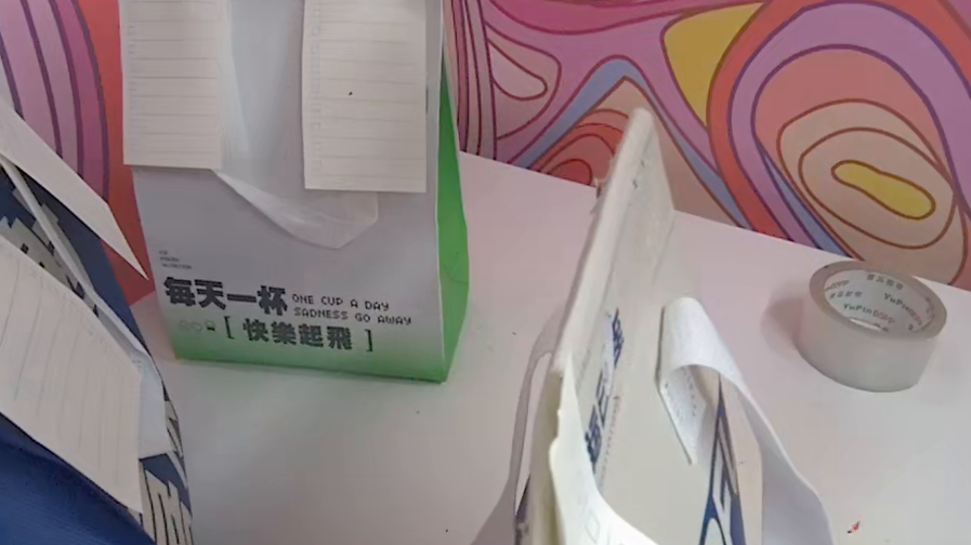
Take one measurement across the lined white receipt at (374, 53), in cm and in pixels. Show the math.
Actual size ≈ 7.0 cm
Edges: (304, 57), (426, 51)
Apparent size = √((426 - 304)² + (57 - 51)²) = 122 px
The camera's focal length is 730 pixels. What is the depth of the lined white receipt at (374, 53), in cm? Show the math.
Distance = focal length · actual size / apparent size = 730 · 7.0 / 122 = 41.9 cm
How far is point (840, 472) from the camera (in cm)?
47.6
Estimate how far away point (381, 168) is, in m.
0.43
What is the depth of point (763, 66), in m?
0.68
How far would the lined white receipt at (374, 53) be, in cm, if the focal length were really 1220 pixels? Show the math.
Distance = focal length · actual size / apparent size = 1220 · 7.0 / 122 = 70.0 cm
